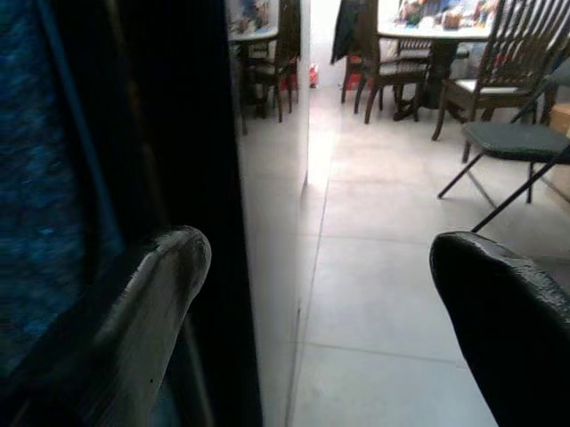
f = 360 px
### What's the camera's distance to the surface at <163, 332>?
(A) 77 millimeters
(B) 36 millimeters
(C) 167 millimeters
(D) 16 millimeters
A

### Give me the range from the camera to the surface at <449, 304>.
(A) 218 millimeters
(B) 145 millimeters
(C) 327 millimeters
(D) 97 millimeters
D

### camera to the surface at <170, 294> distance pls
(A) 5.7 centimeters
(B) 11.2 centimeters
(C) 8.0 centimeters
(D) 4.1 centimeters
C

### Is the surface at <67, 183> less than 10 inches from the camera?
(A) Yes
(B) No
A

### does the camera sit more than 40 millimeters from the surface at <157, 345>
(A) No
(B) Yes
B

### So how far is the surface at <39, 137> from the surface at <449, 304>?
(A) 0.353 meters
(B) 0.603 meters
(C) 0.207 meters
C

